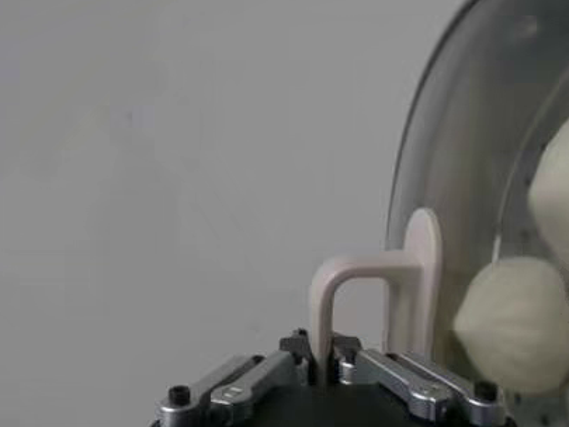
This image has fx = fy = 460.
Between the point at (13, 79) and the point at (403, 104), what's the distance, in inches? It comes to 16.0 inches.
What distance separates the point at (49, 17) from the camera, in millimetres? Looks like 474 millimetres.
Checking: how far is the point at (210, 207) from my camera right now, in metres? About 0.493 metres.
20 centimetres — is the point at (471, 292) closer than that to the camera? No
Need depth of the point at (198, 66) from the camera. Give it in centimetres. 48.7 centimetres from the camera.
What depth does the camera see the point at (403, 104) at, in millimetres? Around 502 millimetres.
